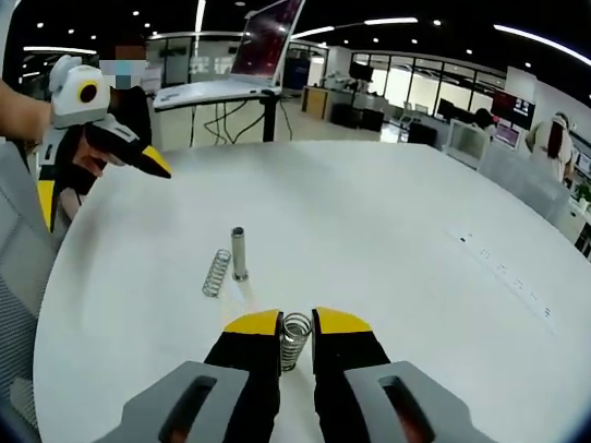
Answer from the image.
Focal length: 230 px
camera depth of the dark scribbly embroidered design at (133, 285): not in frame
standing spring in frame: yes
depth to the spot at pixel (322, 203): 359 mm
